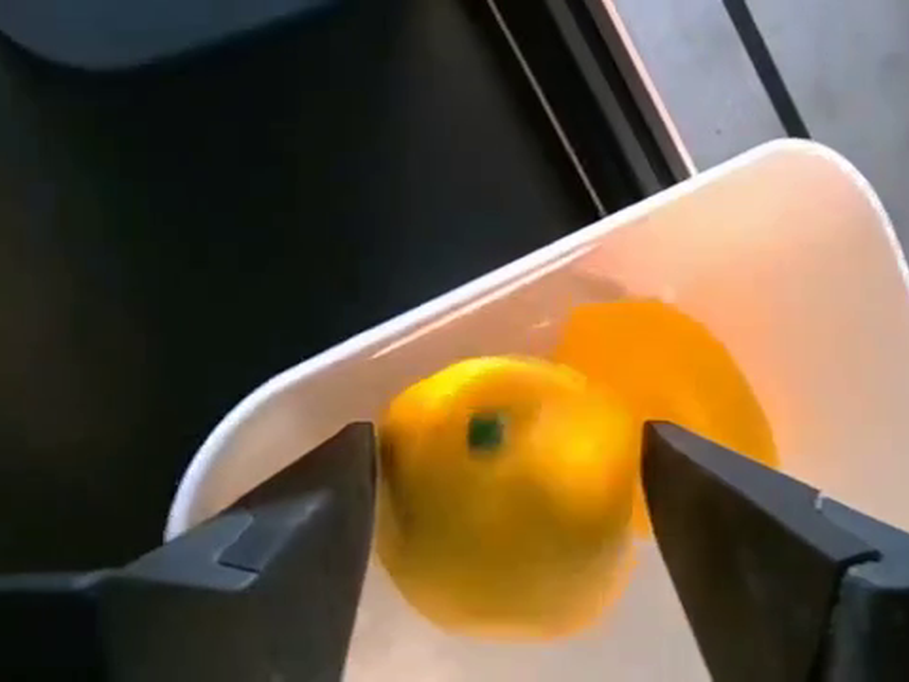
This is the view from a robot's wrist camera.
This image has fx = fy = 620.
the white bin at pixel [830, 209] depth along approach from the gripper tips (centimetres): 2.8
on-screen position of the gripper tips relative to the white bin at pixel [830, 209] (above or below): below
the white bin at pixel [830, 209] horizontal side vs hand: right
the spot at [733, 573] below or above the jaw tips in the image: below
